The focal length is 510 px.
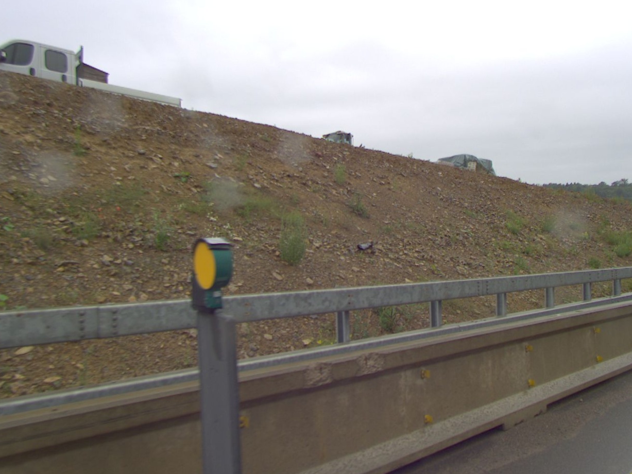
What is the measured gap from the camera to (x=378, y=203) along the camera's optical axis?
1436cm

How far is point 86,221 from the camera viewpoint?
24.2 ft

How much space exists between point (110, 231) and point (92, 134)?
3.88m

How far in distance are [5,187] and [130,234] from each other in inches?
74.1

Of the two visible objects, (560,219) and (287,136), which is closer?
(287,136)

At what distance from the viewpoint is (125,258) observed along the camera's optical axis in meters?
7.34

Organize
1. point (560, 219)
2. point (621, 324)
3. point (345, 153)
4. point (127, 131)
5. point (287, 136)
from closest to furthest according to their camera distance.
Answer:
point (621, 324) < point (127, 131) < point (287, 136) < point (345, 153) < point (560, 219)

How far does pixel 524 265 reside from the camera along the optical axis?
45.7ft

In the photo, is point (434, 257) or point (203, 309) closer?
point (203, 309)

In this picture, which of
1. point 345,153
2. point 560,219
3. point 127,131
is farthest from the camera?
point 560,219

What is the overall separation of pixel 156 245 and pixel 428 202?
1076cm

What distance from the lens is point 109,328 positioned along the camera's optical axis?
845 cm

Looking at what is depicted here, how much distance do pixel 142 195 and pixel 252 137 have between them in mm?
6194

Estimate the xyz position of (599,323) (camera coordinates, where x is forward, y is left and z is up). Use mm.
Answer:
(5521, -3150, -923)

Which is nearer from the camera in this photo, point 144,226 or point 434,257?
point 144,226

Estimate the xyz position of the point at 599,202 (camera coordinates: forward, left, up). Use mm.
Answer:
(30504, -17349, 2034)

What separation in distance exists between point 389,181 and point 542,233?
23.1 ft

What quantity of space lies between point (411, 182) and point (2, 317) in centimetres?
1618

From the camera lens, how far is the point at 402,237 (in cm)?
1278

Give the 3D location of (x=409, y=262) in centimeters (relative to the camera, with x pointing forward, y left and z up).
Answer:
(1122, -208, -54)

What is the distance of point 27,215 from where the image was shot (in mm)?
7449

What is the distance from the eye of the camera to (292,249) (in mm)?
8850

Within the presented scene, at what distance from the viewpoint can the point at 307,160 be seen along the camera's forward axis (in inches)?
592
